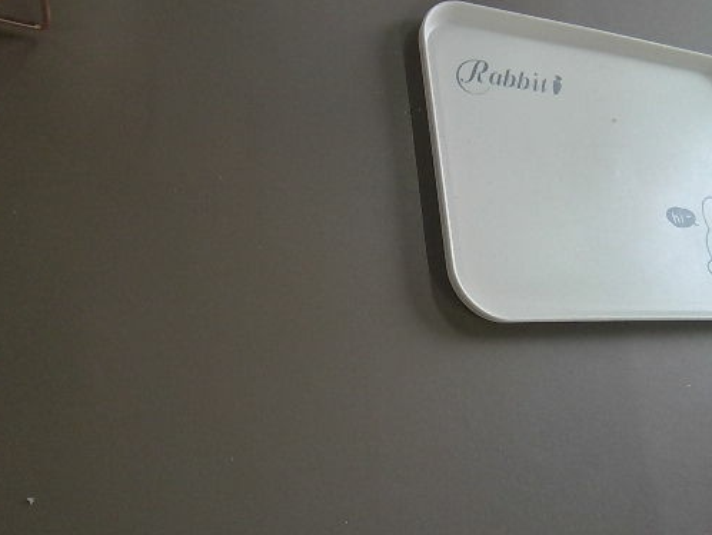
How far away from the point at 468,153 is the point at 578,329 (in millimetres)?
131

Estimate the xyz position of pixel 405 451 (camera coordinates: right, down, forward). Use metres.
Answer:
(0.026, 0.096, 0.348)

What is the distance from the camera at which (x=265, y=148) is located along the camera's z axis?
0.38 metres

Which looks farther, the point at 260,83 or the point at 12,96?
the point at 260,83

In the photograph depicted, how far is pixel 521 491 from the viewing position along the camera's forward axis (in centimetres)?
36.4

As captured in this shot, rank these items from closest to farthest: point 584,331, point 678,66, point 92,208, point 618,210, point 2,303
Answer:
1. point 2,303
2. point 92,208
3. point 584,331
4. point 618,210
5. point 678,66

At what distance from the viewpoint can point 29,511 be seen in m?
0.28

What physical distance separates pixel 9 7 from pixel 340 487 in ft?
0.97

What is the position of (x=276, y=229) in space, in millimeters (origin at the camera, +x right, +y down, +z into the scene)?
(-43, -21, 363)

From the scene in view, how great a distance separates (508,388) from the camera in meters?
0.38

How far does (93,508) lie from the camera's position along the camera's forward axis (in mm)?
294

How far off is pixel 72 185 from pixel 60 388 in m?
0.10

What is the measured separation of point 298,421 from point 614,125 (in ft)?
1.04

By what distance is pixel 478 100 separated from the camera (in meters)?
0.44

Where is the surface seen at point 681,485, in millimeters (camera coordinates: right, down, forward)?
(202, 136, 402)

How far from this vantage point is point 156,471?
1.005ft

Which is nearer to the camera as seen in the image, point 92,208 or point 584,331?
point 92,208

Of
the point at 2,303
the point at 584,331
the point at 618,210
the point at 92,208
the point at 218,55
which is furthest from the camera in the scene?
the point at 618,210

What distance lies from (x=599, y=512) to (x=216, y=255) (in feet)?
0.85

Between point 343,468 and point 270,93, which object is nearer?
point 343,468

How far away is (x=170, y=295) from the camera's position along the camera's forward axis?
13.10 inches

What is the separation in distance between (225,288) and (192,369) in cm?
4.4

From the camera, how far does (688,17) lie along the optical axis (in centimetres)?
55.1
